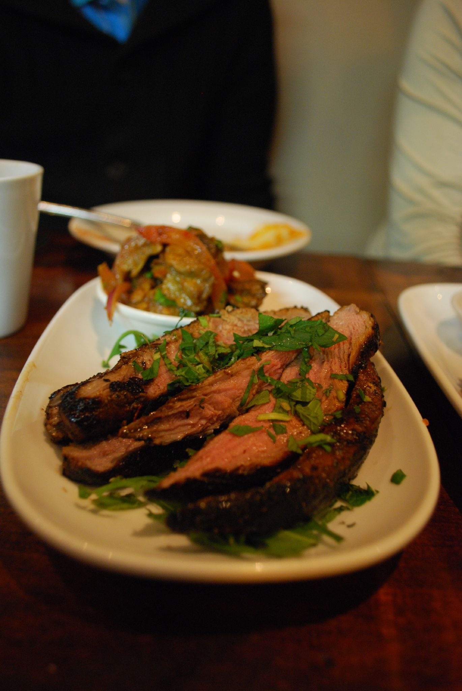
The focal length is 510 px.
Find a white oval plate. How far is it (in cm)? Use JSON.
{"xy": [197, 218], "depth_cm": 48.6}
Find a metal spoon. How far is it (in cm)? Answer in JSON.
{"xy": [88, 214], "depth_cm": 41.0}
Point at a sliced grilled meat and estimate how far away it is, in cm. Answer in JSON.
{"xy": [128, 384], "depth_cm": 22.1}
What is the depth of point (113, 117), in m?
0.637
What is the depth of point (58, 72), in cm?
62.8
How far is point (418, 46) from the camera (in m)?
0.584
